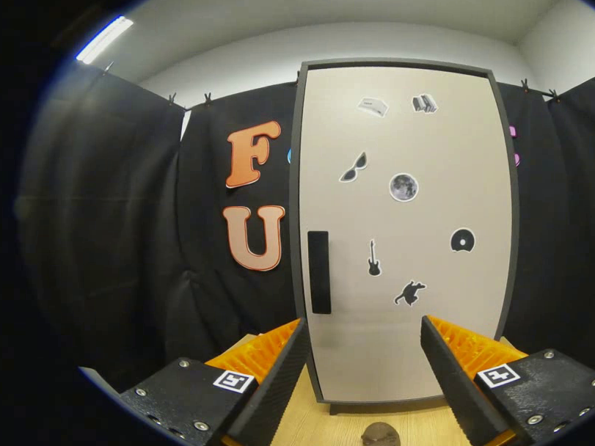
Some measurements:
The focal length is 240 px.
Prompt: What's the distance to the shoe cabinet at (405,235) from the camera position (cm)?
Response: 30.0

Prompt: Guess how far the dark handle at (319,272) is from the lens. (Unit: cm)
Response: 32.4

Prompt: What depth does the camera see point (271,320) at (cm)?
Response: 100.2

